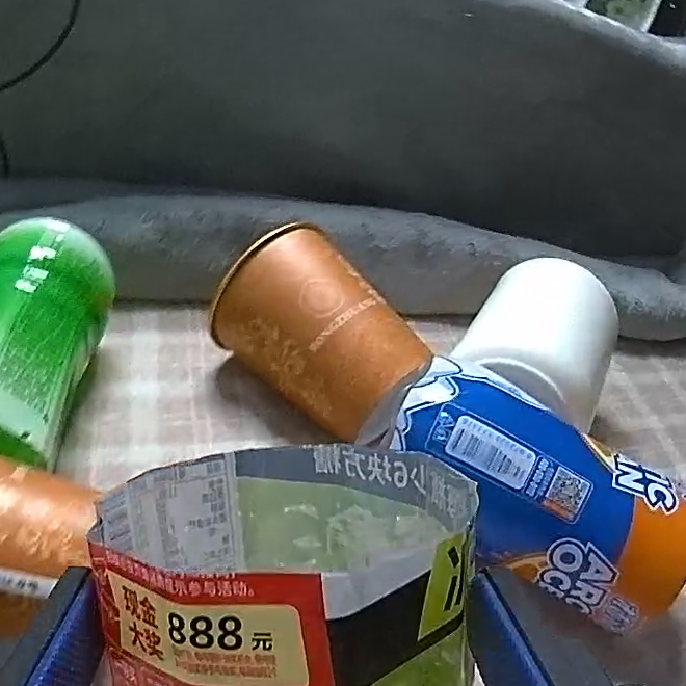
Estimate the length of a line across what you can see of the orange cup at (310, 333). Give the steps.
Actual size ≈ 5.8 cm
Edge pixels: (266, 380), (363, 278)
Size in pixels = √((363 − 266)² + (380 − 278)²) = 141 px
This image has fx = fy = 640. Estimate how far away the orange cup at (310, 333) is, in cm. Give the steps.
Depth = focal length × actual size ÷ size in pixels = 640 × 5.8 ÷ 141 = 26.3 cm
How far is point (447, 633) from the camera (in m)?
0.101
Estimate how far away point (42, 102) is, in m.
0.278
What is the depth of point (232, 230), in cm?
31.5
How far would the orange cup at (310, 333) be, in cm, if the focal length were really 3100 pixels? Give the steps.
Depth = focal length × actual size ÷ size in pixels = 3100 × 5.8 ÷ 141 = 127.5 cm
